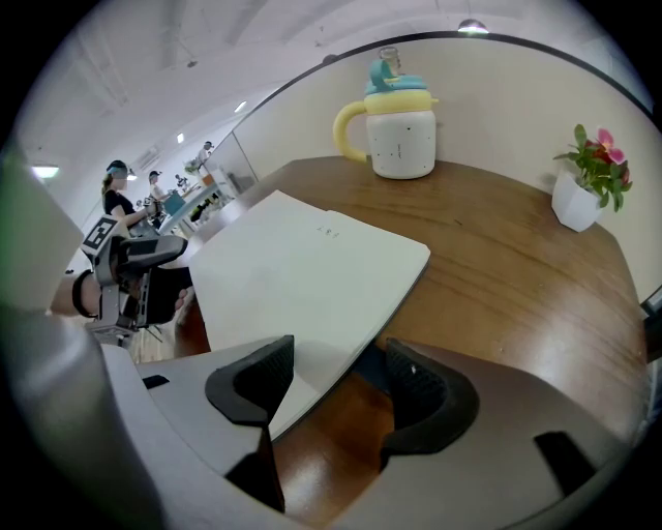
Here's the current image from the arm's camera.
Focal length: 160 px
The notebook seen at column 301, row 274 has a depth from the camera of 149 mm.
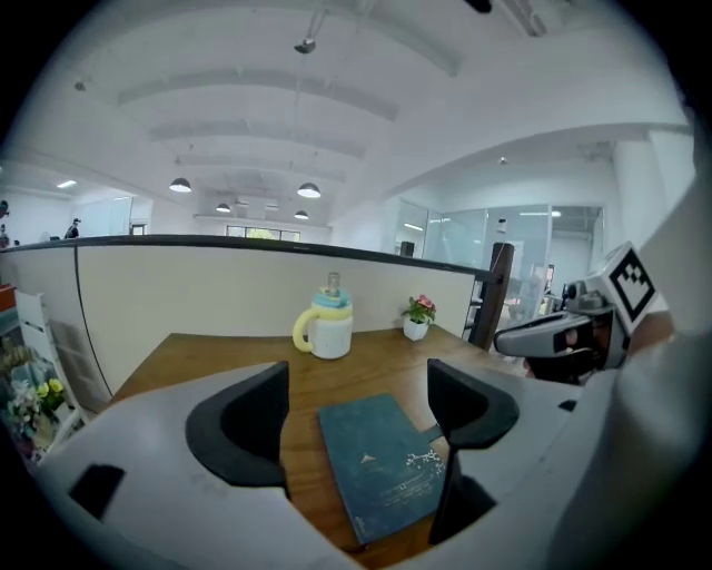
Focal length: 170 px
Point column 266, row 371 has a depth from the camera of 84 mm.
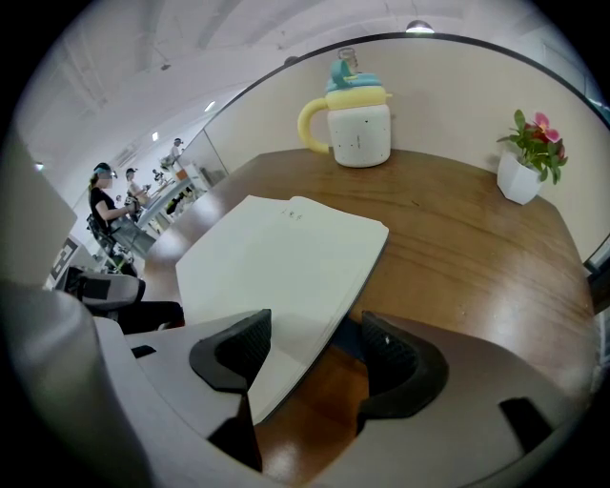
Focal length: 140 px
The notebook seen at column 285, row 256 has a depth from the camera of 145 mm.
